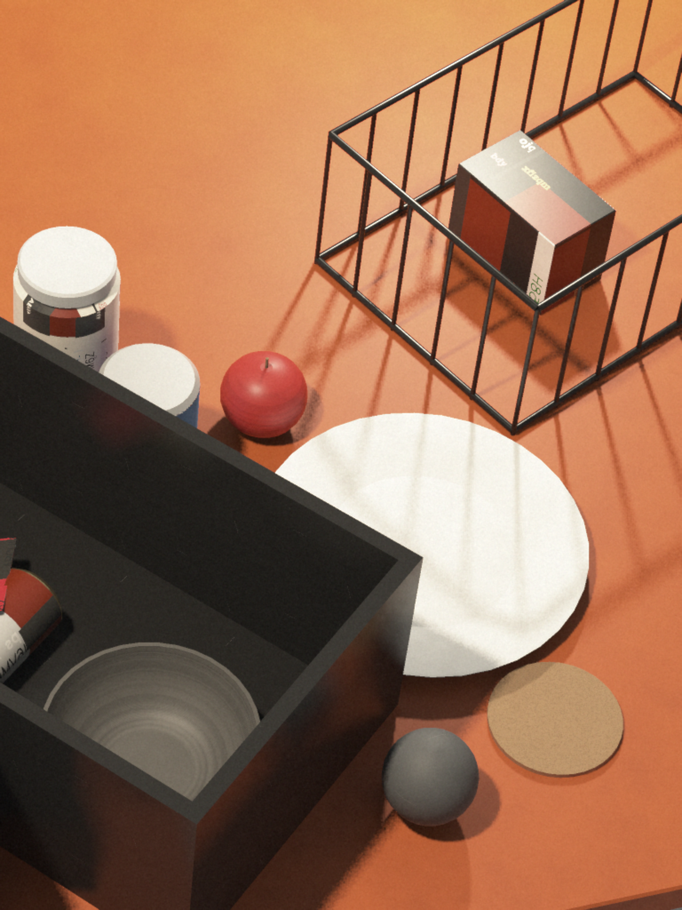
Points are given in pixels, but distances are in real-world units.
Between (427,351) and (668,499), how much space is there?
225 mm

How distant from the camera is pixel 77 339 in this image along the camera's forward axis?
2.063m

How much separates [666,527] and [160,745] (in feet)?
1.427

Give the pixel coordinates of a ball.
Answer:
[430, 777]

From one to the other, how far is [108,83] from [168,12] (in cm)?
10.5

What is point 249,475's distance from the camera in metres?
1.914

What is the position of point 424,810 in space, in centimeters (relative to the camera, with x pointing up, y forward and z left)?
(-23.9, 190.5, -5.6)

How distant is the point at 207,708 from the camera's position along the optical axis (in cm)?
196.7

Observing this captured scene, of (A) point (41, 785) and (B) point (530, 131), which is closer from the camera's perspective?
(A) point (41, 785)

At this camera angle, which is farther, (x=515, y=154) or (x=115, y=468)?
(x=515, y=154)

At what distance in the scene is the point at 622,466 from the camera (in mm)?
2171

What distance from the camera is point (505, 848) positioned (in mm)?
1939

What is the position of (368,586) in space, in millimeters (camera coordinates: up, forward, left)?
(-89, 1915, -19)

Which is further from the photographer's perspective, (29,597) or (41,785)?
(29,597)

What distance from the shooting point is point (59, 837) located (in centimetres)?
184.7

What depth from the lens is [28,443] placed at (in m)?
2.047

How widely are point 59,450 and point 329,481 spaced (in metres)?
0.216

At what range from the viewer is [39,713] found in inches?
69.82

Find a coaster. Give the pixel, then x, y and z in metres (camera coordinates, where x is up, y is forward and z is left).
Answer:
(554, 719), at (-0.188, 2.007, -0.152)
